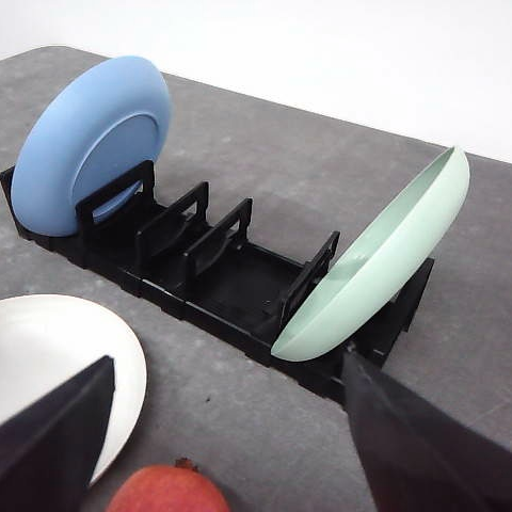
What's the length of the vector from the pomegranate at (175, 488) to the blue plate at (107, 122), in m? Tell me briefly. approx 0.285m
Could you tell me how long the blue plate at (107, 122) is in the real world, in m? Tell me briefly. Around 0.178m long.
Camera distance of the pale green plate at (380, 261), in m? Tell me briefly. 0.267m.
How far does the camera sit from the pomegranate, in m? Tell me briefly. Estimated at 0.261m.
